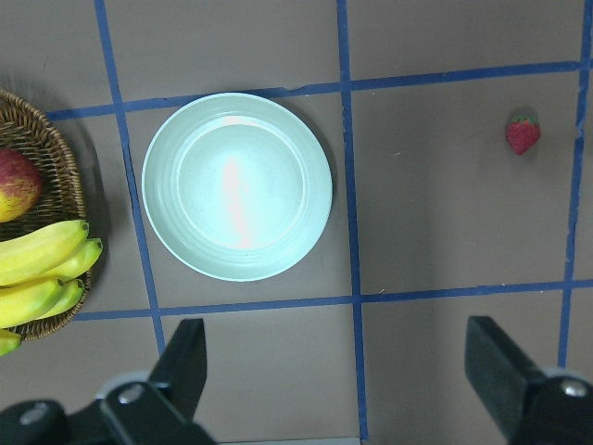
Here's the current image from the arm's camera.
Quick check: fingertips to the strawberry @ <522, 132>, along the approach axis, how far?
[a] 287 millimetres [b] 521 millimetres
[a] 287 millimetres
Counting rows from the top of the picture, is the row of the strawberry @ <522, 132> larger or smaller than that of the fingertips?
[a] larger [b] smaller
[b] smaller
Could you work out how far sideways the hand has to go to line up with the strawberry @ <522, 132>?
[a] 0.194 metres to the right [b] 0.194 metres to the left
[a] 0.194 metres to the right
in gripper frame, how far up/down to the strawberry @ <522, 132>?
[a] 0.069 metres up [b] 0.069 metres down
[a] 0.069 metres up
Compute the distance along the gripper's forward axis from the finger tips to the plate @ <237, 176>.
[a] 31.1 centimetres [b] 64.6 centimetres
[a] 31.1 centimetres
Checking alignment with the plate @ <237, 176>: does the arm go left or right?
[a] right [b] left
[b] left
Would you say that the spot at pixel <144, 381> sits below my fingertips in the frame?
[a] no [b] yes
[b] yes
